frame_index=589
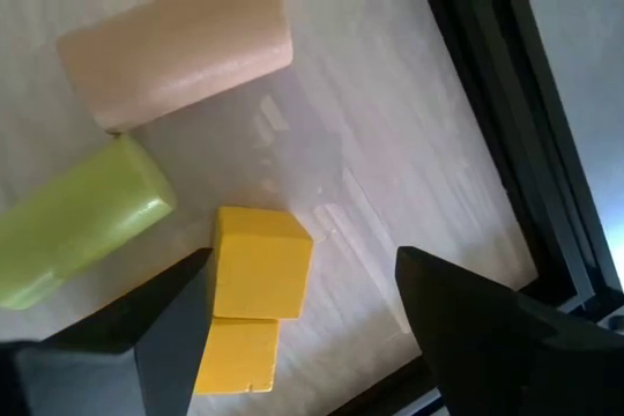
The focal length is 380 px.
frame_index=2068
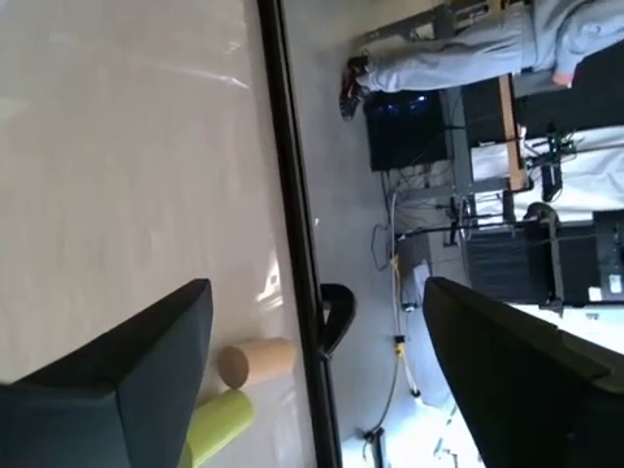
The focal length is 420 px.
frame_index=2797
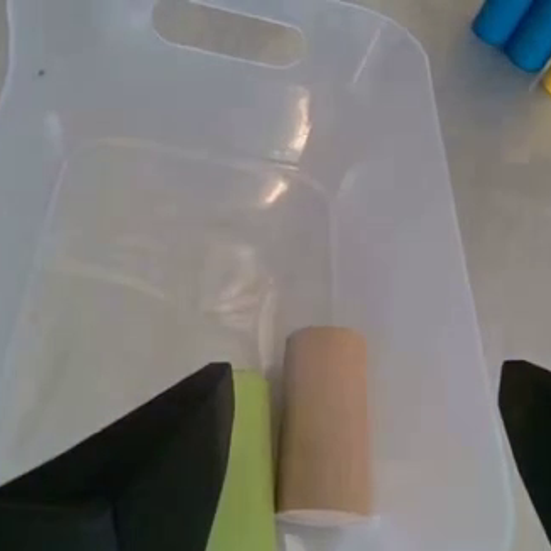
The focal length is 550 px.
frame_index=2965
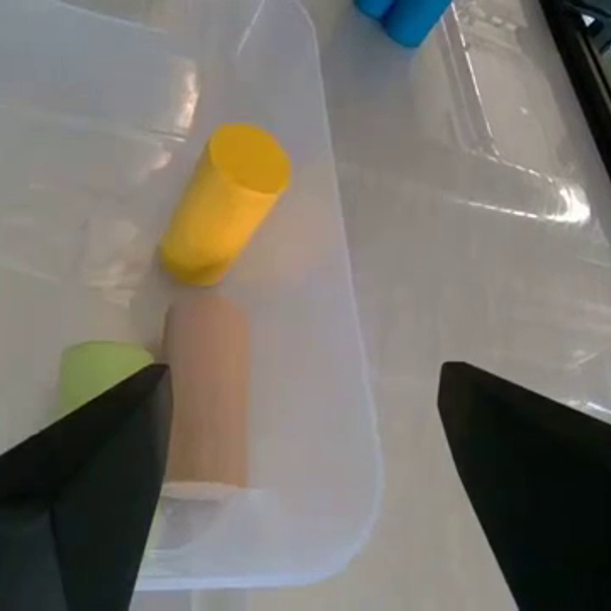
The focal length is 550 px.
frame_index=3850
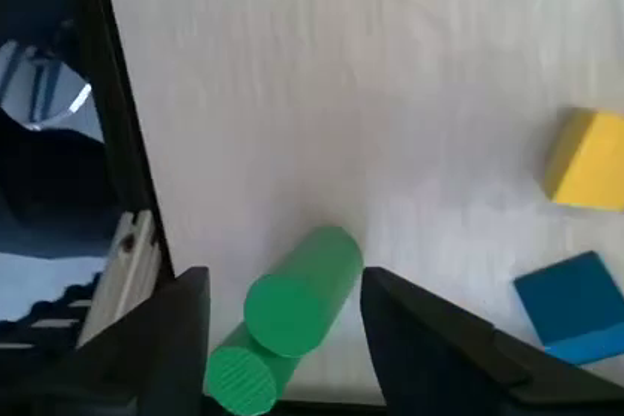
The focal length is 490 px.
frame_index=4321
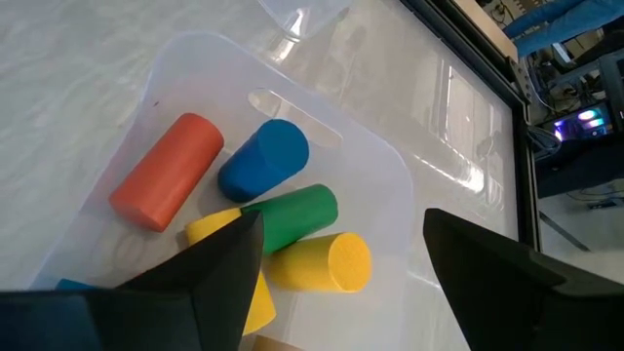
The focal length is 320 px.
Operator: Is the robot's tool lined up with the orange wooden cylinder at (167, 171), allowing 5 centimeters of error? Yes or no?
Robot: No.
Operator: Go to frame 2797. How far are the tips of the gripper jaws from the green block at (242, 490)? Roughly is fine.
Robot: About 6 centimeters.
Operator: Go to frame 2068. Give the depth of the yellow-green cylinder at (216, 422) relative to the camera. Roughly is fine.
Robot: About 28 centimeters.
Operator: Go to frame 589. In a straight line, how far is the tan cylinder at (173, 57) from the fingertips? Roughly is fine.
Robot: About 7 centimeters.
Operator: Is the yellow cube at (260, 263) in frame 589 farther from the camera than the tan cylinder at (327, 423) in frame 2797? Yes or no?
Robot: No.
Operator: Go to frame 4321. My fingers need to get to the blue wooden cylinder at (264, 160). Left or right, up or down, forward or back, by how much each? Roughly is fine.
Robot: Left 3 centimeters, up 1 centimeter, forward 5 centimeters.
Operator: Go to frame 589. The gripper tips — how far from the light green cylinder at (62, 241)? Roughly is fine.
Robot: About 7 centimeters.
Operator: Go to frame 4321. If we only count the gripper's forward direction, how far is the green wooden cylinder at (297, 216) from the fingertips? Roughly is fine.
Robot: About 7 centimeters.
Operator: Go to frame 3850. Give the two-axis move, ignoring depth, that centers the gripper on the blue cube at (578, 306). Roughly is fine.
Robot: Right 11 centimeters, down 4 centimeters.
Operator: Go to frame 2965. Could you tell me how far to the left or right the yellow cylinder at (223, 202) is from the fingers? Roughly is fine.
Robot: Left 2 centimeters.
